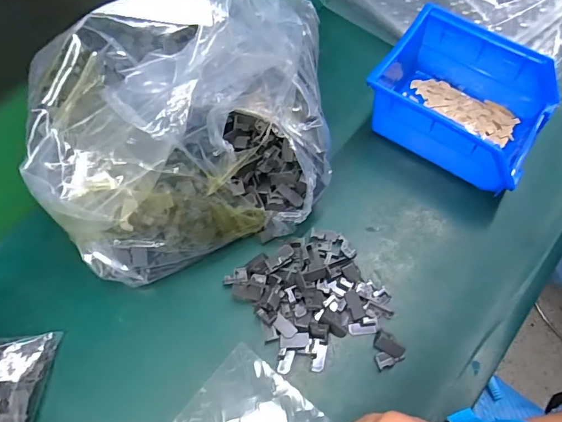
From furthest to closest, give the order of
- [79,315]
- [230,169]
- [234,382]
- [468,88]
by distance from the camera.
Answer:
[468,88] → [79,315] → [234,382] → [230,169]

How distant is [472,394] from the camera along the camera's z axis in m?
0.284

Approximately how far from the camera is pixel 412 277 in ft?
1.083

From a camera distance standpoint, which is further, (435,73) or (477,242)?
(435,73)

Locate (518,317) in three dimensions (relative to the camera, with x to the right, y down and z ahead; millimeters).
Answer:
(178, 80, 302)

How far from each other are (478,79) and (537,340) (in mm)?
915

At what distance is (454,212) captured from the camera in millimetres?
351

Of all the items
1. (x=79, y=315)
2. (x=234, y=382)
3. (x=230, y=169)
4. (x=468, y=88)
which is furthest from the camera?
(x=468, y=88)

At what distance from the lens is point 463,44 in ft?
1.159

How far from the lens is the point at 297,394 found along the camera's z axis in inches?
11.83

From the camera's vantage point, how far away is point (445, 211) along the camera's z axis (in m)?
0.352

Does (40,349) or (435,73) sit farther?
(435,73)

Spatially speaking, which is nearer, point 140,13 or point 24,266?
point 140,13

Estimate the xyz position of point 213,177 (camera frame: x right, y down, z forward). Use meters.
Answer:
(-0.041, -0.021, 0.277)

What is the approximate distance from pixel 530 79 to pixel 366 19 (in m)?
0.177

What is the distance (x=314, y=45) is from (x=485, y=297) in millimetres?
263

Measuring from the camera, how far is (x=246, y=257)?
34.6cm

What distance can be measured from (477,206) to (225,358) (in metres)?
0.237

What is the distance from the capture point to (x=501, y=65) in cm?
34.3

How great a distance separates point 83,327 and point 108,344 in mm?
24

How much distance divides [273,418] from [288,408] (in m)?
0.012

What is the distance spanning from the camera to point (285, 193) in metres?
0.311

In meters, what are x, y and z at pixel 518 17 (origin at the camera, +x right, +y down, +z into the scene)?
(0.245, -0.198, 0.407)
